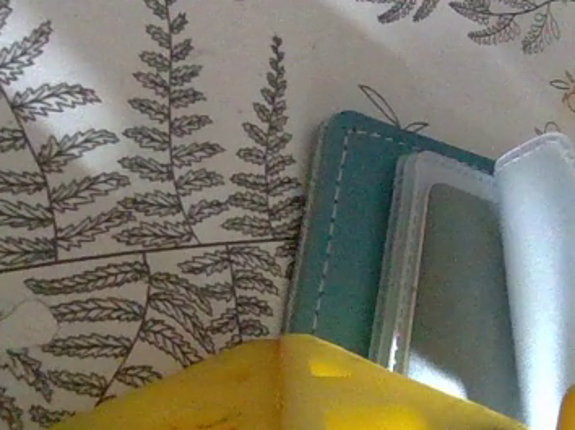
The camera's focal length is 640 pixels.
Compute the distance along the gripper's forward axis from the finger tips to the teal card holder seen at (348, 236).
17 mm.
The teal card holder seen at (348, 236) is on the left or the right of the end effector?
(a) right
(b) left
a
